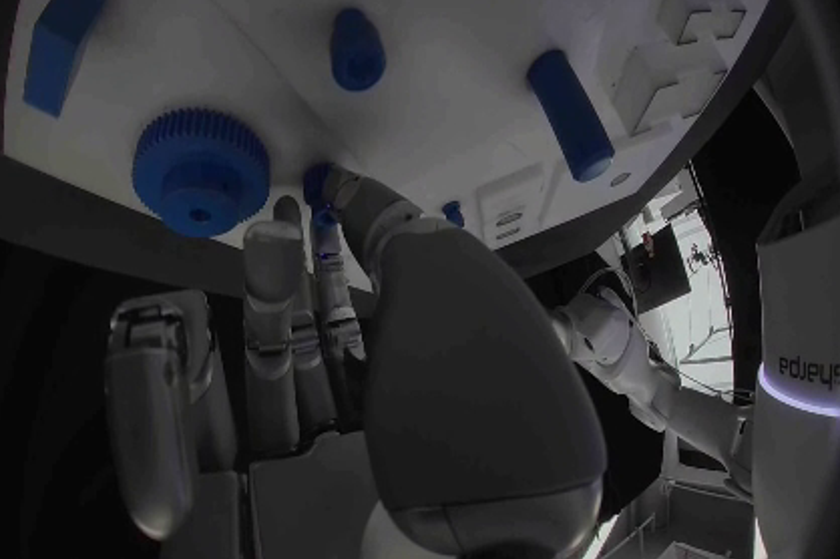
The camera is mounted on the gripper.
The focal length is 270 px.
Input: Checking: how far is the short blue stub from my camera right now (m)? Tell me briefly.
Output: About 0.053 m from the camera.
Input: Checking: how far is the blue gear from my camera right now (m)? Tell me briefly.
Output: About 0.084 m from the camera.
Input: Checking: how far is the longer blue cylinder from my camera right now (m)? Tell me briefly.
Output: About 0.070 m from the camera.
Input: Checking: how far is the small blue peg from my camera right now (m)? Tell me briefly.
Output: About 0.124 m from the camera.
